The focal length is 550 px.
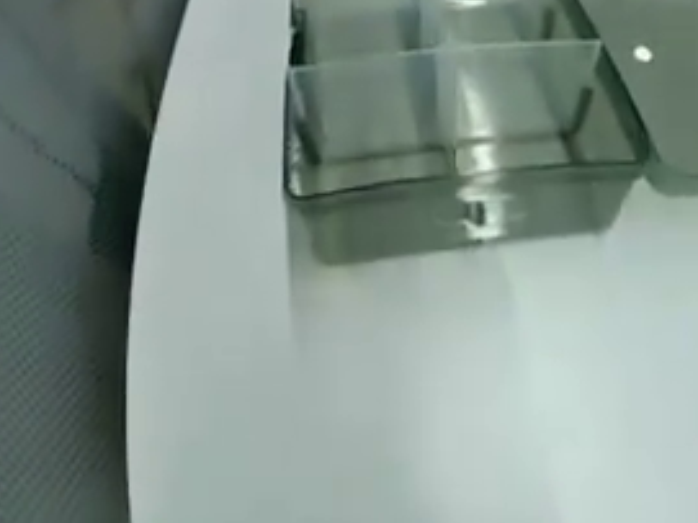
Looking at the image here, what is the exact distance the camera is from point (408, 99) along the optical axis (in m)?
0.20

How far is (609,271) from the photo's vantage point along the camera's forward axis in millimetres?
183

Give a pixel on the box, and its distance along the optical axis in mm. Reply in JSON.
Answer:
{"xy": [444, 81], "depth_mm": 187}

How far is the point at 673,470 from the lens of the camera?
0.475 feet

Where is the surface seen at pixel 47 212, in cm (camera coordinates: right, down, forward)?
(-14.2, -2.6, 22.7)

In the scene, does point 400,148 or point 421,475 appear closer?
point 421,475

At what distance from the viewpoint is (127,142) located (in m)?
0.29

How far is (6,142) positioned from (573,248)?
25.7 centimetres

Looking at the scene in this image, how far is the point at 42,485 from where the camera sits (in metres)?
0.16

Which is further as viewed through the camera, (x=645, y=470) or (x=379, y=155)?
(x=379, y=155)

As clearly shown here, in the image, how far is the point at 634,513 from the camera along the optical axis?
5.55 inches

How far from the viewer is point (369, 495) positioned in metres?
0.16

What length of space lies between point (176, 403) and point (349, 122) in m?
0.12

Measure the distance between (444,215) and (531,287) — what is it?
0.144 ft

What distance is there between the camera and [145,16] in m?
0.32

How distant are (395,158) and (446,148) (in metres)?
0.02

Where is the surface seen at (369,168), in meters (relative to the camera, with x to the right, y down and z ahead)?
(0.008, -0.038, 0.219)

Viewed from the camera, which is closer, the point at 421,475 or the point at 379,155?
the point at 421,475
